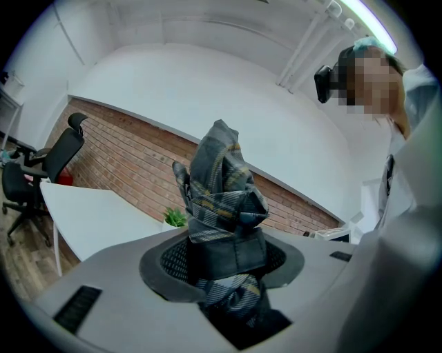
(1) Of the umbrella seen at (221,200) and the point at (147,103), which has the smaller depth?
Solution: The umbrella seen at (221,200).
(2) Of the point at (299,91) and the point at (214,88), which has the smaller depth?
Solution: The point at (214,88).
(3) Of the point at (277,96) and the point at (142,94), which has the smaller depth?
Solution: The point at (142,94).
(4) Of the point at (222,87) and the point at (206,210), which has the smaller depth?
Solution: The point at (206,210).
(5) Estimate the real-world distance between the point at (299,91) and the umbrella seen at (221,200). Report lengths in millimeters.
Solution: 2083 millimetres.
